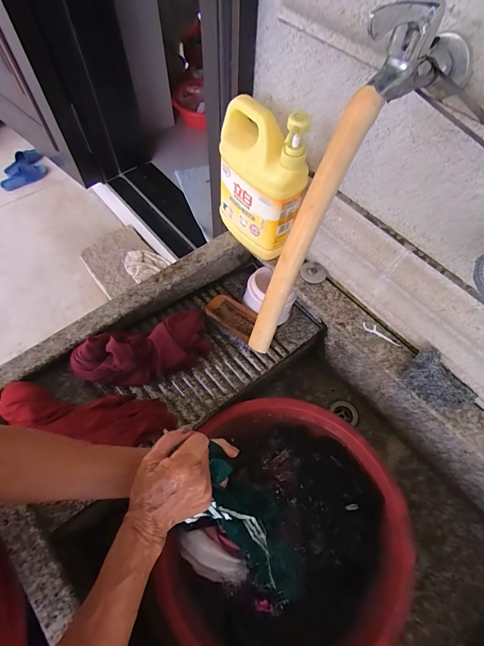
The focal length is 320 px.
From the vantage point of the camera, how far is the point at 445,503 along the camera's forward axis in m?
0.595

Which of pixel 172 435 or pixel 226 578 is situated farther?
pixel 226 578

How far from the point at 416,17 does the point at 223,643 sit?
657 mm

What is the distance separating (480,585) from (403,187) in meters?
0.660

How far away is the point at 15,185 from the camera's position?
1.819 m

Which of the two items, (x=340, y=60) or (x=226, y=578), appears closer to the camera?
(x=340, y=60)

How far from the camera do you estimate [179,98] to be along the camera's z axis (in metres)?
1.570

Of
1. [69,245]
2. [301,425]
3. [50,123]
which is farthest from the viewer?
[69,245]

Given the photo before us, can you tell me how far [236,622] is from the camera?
422 mm

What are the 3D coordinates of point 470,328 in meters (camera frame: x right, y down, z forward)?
(0.290, 0.007, 0.410)

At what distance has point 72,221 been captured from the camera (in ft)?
5.427

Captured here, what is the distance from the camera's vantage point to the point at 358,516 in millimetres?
500

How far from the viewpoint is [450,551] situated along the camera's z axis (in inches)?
21.84

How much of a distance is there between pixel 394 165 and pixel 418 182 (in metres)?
0.035

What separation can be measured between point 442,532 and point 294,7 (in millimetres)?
811

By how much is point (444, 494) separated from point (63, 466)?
656 millimetres

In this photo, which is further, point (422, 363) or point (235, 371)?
point (235, 371)

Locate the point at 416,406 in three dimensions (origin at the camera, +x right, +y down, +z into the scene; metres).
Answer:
(0.312, 0.151, 0.575)

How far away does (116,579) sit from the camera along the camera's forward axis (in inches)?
11.15

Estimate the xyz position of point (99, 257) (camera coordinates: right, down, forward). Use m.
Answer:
(-0.618, -0.281, 1.407)

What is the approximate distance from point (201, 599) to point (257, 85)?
2.407 ft

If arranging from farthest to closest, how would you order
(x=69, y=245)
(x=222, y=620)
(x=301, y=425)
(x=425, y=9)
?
(x=69, y=245), (x=301, y=425), (x=222, y=620), (x=425, y=9)

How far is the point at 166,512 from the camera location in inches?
12.49
